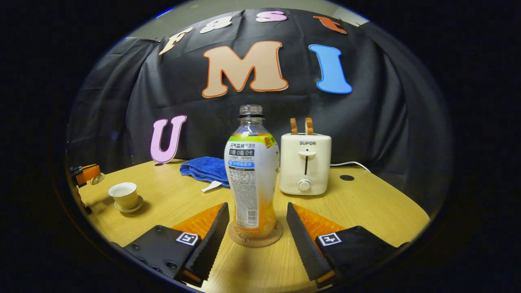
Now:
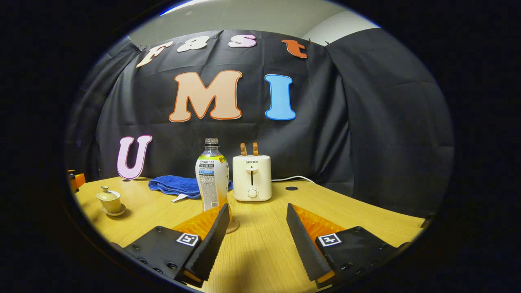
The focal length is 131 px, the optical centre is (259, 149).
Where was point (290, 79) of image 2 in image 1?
[338, 51]
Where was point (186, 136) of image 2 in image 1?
[224, 112]
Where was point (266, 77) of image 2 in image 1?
[310, 47]
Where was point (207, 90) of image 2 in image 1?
[243, 61]
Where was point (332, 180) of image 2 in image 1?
[387, 170]
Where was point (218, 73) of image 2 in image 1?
[253, 44]
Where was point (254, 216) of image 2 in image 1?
hidden
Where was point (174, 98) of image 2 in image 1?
[206, 73]
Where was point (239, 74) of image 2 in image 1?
[278, 44]
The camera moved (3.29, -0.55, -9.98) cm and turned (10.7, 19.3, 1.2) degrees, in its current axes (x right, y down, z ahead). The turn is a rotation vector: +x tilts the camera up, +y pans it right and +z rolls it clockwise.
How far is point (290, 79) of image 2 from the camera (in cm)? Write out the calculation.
In image 1: (338, 51)
Lens distortion: too large to triangulate
Estimated depth ~ 65.1 cm
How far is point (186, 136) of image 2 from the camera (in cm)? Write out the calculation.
In image 1: (224, 112)
Lens distortion: too large to triangulate
Estimated depth ~ 63.8 cm
